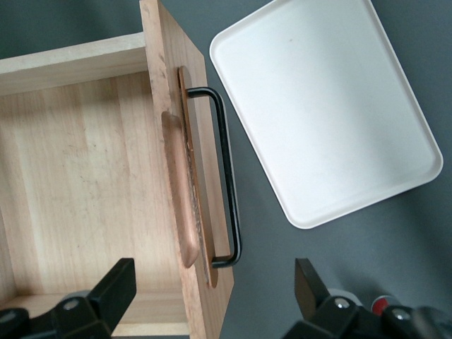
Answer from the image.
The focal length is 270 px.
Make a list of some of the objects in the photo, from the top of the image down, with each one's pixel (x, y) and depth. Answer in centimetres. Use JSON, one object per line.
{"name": "white plastic tray", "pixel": [332, 119], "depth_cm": 47.0}
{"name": "wooden drawer", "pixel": [87, 169], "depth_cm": 33.5}

